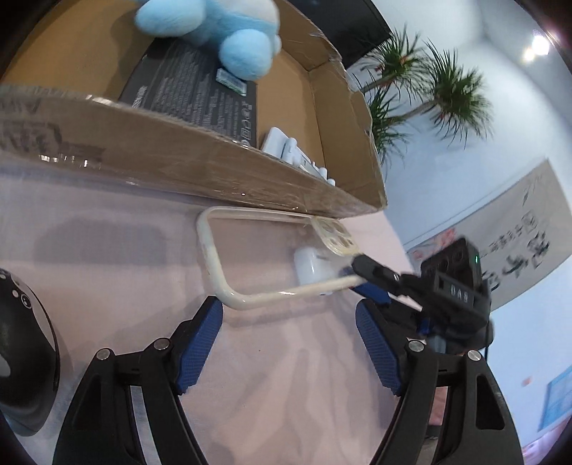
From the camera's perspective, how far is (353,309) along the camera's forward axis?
0.231 meters

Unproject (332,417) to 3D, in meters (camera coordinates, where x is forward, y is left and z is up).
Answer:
(0.137, -0.038, -0.145)

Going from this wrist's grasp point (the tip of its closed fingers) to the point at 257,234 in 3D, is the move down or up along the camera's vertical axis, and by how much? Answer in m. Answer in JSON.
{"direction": "up", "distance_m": 0.041}

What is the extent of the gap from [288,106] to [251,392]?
1.005ft

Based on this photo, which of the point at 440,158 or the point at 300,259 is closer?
the point at 300,259

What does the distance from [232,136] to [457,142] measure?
1819 millimetres

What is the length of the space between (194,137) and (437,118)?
1.815 m

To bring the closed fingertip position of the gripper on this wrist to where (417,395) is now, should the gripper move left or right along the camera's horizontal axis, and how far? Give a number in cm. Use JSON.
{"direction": "right", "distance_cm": 3.9}

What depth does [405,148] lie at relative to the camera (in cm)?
140.9

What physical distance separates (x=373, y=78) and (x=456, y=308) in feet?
4.837

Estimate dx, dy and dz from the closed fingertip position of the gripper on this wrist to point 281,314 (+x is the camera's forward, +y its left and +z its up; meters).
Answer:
(0.027, 0.004, -0.019)

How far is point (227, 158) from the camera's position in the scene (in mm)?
86

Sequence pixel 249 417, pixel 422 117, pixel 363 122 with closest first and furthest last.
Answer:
1. pixel 249 417
2. pixel 363 122
3. pixel 422 117

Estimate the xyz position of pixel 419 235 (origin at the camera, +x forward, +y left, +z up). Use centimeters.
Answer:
(146.3, -101.6, 5.3)

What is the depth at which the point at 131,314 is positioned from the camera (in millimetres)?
87

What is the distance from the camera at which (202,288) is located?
12.4 cm

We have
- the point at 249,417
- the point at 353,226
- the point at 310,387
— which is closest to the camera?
the point at 249,417

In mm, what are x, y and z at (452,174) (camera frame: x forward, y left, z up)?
(1243, -1235, 505)

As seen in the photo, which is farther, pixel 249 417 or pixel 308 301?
pixel 308 301

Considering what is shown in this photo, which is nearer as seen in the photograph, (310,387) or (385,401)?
(310,387)

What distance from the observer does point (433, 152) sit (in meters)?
1.294

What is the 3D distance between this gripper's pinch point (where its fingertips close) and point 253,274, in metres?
0.037

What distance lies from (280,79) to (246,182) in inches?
9.30

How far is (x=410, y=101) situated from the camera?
1.107 m

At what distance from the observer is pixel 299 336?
0.524ft

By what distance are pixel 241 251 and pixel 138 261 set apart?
75 millimetres

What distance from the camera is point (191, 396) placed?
0.086m
